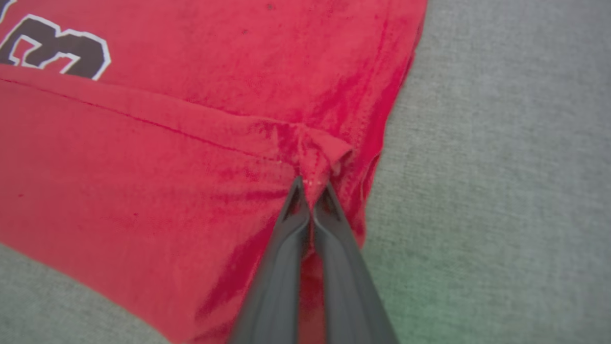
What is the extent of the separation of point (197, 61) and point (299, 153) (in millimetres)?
68

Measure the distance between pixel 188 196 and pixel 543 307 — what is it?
141 millimetres

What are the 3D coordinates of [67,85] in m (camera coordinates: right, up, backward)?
(-0.115, 0.042, -0.117)

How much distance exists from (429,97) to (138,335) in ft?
0.504

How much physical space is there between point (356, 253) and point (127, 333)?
0.095m

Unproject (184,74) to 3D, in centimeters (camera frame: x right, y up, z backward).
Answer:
(-5.6, 4.5, -11.6)

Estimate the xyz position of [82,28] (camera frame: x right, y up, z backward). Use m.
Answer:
(-0.121, 0.078, -0.131)

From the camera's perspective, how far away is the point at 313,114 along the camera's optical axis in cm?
10.8

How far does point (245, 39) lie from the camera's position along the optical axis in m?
0.119

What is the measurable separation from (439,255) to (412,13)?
0.363 ft

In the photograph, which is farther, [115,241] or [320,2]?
[320,2]

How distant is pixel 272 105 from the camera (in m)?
0.110

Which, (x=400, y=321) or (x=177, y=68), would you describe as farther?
(x=177, y=68)

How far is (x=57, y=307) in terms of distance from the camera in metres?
0.099

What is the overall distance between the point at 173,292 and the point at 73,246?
49mm

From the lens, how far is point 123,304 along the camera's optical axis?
0.317ft

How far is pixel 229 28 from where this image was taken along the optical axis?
12.2 centimetres

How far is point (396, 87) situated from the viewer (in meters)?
0.109

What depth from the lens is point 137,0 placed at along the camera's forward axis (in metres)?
0.134

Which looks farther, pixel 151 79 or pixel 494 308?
pixel 151 79

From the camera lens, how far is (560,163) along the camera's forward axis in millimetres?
100
